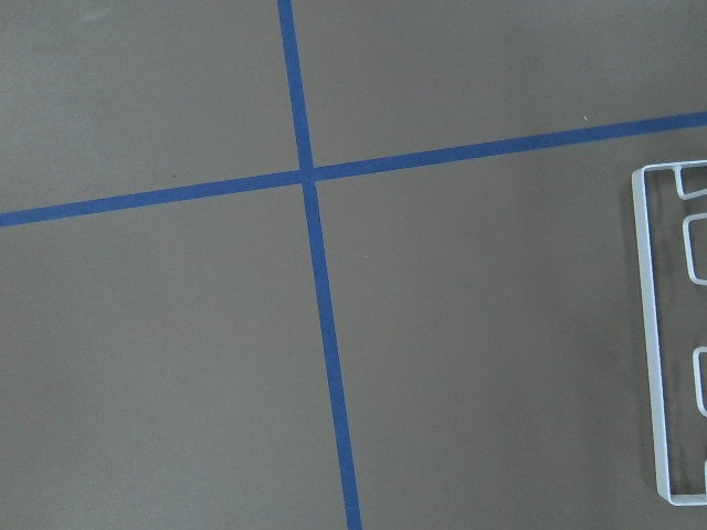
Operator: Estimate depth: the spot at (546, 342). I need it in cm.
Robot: 36.1 cm
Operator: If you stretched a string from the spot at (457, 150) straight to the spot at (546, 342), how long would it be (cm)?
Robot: 15.0 cm
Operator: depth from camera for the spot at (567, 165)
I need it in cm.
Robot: 36.5 cm
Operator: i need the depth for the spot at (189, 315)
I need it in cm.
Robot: 37.6 cm
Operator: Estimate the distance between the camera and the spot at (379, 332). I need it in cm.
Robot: 36.8 cm
